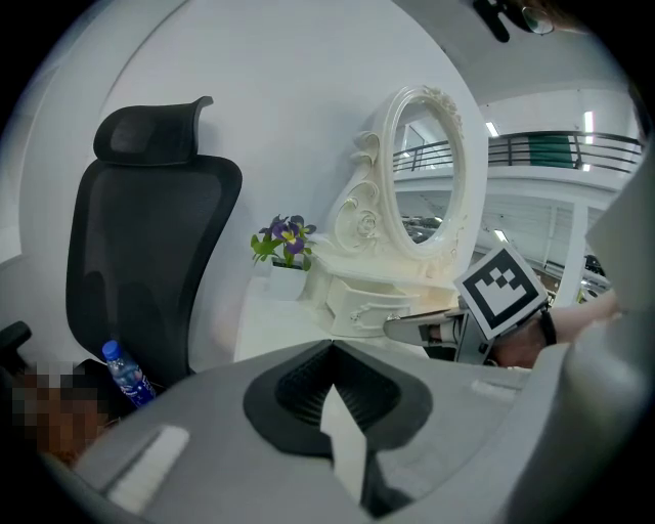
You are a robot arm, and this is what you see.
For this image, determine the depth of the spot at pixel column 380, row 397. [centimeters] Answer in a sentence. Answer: Looking through the camera, the spot at pixel column 380, row 397 is about 5.8 cm away.
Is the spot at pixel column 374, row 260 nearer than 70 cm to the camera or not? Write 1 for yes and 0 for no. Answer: 1
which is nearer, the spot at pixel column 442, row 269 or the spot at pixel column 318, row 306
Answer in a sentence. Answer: Depth-wise, of the spot at pixel column 442, row 269 and the spot at pixel column 318, row 306, the nearer is the spot at pixel column 318, row 306.
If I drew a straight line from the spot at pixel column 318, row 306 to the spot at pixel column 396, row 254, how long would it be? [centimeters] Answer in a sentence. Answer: From the spot at pixel column 318, row 306 to the spot at pixel column 396, row 254 it is 30.5 cm.
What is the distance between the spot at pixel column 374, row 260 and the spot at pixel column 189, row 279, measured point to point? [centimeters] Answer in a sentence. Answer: The distance from the spot at pixel column 374, row 260 to the spot at pixel column 189, row 279 is 42.5 cm.
